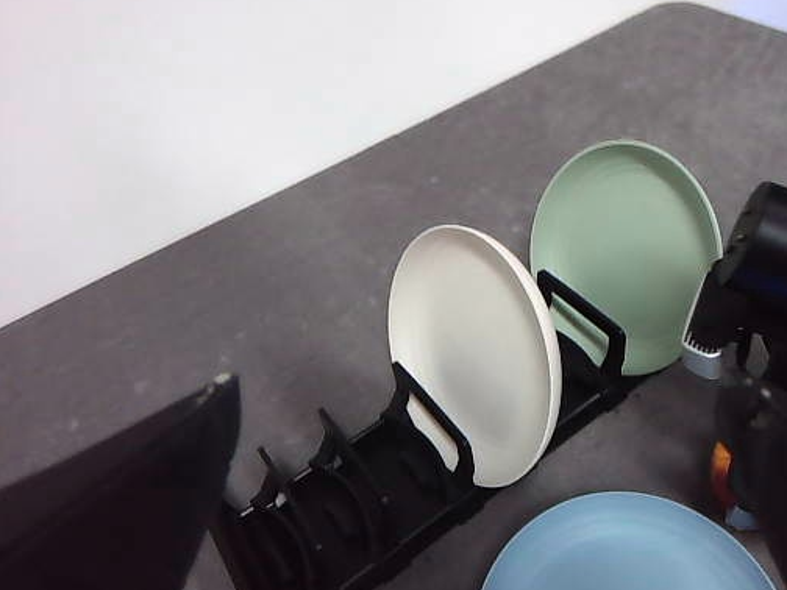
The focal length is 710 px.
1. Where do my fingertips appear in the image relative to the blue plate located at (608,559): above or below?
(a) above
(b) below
a
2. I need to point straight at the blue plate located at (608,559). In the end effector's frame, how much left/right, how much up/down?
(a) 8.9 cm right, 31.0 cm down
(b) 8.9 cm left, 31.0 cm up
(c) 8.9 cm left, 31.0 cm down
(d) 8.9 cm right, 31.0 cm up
a
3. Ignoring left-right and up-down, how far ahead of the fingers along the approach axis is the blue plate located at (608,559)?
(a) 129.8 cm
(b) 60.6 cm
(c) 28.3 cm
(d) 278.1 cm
c
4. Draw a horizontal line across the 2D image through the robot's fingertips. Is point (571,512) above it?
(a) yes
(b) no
b
